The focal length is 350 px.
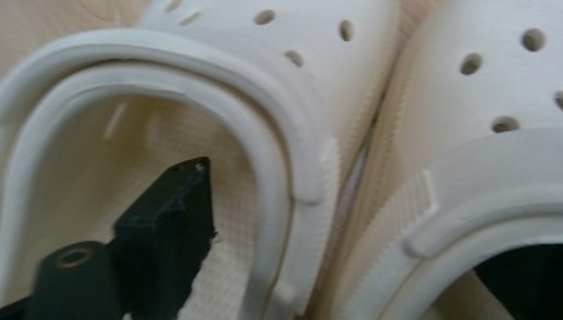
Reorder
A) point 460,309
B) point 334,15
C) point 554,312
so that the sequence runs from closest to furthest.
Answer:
point 554,312 → point 334,15 → point 460,309

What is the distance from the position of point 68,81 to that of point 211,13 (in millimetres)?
54

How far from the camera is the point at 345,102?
0.355 ft

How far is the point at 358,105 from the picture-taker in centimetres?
11.2

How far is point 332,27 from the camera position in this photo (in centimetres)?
10.9

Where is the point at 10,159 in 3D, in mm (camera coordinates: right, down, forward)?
(-70, 0, 92)

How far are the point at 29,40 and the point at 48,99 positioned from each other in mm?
167

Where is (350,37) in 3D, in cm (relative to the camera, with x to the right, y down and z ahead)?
(2.3, -4.1, 11.3)

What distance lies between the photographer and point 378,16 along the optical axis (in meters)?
0.123

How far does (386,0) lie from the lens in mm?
120

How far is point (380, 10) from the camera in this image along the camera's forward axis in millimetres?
124

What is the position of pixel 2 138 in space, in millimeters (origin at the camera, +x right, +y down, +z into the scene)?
(-69, -5, 88)

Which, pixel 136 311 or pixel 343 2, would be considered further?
pixel 343 2

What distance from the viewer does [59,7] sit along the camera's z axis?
0.709 feet

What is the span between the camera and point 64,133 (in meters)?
0.096

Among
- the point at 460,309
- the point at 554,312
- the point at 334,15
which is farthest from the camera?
the point at 460,309

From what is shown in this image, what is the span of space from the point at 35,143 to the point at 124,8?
0.151 meters

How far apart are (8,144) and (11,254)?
3.3 cm

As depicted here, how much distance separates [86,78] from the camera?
3.15 inches

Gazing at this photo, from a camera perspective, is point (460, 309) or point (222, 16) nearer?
point (222, 16)

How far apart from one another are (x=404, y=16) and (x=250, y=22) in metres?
0.113
